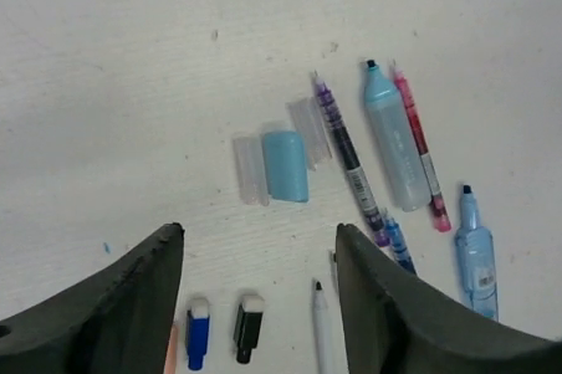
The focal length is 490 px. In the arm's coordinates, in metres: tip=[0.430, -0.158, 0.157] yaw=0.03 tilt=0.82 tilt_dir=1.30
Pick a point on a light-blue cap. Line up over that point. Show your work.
Light-blue cap: at (282, 145)
Where the gripper would land: (203, 176)
Gap right in the image ≈ 0.044 m
Gap up in the image ≈ 0.018 m
Image right, in the arm's axes = (cos(yaw), sin(yaw)) = (cos(0.03), sin(0.03)) = (1.000, 0.030)
Image up, in the arm's axes = (-sin(yaw), cos(yaw)) = (-0.030, 1.000)
Move = gap right × image right + gap up × image up = 0.044 × (1.000, 0.030) + 0.018 × (-0.030, 1.000) = (0.043, 0.019) m
Target = tip + move = (0.430, -0.158) + (0.043, 0.019) = (0.473, -0.139) m
Length of the move = √(0.043² + 0.019²) = 0.047 m
Lined up before moving (within 0.02 m)? 0.047 ≥ 0.02, so no
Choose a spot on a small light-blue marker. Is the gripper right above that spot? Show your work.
Small light-blue marker: at (474, 239)
Where the gripper would land: (203, 176)
Gap right in the image ≈ 0.186 m
Gap up in the image ≈ -0.051 m
Image right, in the arm's axes = (cos(yaw), sin(yaw)) = (cos(0.03), sin(0.03)) = (1.000, 0.030)
Image up, in the arm's axes = (-sin(yaw), cos(yaw)) = (-0.030, 1.000)
Move = gap right × image right + gap up × image up = 0.186 × (1.000, 0.030) + (-0.051) × (-0.030, 1.000) = (0.188, -0.045) m
Target = tip + move = (0.430, -0.158) + (0.188, -0.045) = (0.618, -0.203) m
Length of the move = √(0.188² + (-0.045)²) = 0.193 m
Lined up (within 0.02 m)? 0.193 ≥ 0.02, so no
